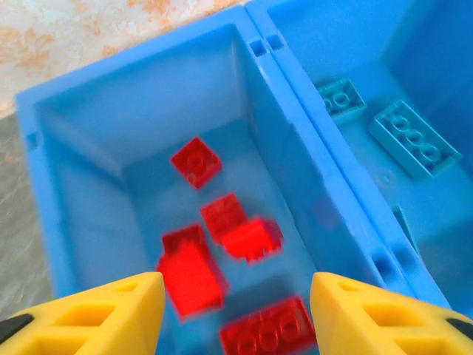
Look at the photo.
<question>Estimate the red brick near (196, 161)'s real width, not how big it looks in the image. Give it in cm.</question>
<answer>3.6 centimeters</answer>
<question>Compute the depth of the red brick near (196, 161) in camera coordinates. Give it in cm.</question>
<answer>24.8 centimeters</answer>
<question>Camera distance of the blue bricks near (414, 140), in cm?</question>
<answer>24.3 centimeters</answer>
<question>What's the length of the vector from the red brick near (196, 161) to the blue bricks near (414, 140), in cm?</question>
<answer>18.5 centimeters</answer>
